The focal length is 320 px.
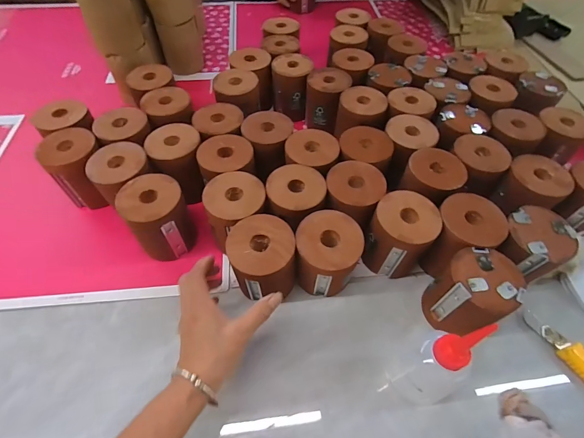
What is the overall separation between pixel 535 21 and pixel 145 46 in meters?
0.982

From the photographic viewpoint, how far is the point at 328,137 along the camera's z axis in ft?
1.566

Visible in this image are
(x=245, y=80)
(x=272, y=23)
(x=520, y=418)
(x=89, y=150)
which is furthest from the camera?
(x=272, y=23)

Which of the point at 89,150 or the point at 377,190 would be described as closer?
the point at 377,190

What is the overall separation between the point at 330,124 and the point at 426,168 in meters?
0.216

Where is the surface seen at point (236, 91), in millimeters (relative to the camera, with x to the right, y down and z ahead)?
(-96, -217, 553)

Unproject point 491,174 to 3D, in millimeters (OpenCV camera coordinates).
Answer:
(286, -64, 462)

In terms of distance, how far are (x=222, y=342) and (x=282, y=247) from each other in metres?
0.117

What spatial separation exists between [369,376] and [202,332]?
20.9 cm

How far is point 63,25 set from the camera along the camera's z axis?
880 millimetres

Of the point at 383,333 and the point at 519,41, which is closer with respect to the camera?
the point at 383,333

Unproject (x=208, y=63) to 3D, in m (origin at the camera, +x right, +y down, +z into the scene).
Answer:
(-0.202, -0.378, 0.786)

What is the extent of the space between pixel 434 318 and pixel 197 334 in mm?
290

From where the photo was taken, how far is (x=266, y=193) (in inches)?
16.37

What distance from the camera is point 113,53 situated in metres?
0.594

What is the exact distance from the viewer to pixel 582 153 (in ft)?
2.127

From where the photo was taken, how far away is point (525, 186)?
43.2 cm

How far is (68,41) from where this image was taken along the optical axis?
837 mm

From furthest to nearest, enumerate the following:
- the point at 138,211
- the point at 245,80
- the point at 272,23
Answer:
the point at 272,23 → the point at 245,80 → the point at 138,211

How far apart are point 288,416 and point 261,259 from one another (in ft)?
0.576

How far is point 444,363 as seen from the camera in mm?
293

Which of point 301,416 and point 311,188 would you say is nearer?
point 301,416

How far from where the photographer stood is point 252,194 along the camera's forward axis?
416 millimetres
